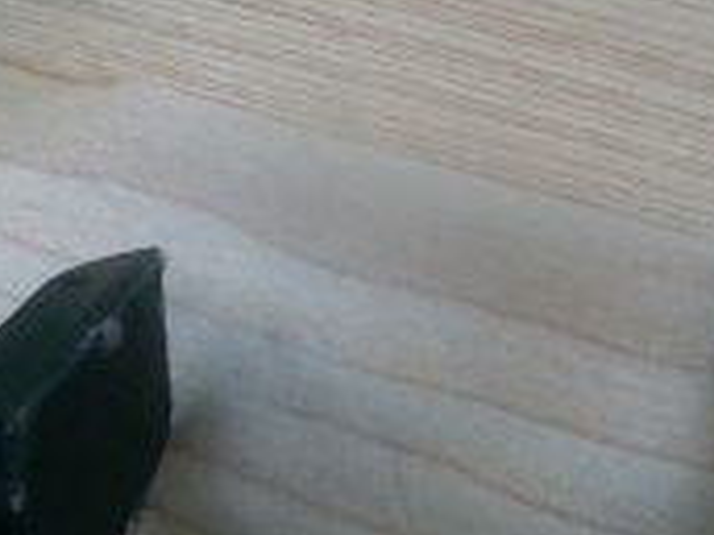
How far is it from the point at <130, 449> over to the point at <529, 379> (inches)? approx. 1.9 inches
Check whether the distance from the camera to the point at <608, 441> exceeds 10 inches. Reply YES or NO. NO
Please tell me the depth of the point at <545, 516> as seen from the camera. In inches, please. approx. 3.9 inches
Looking at this photo, what's the depth of the point at <529, 379> (inches)? approx. 4.3 inches
Say how much deeper the point at <217, 39> sits than the point at <101, 420>. In inches, please. approx. 2.4 inches
What depth does the camera see the point at <363, 55> at (inches)? approx. 5.3 inches
what is distance between the point at <545, 516> and the point at <101, 420>
In inches, please. approx. 2.0 inches
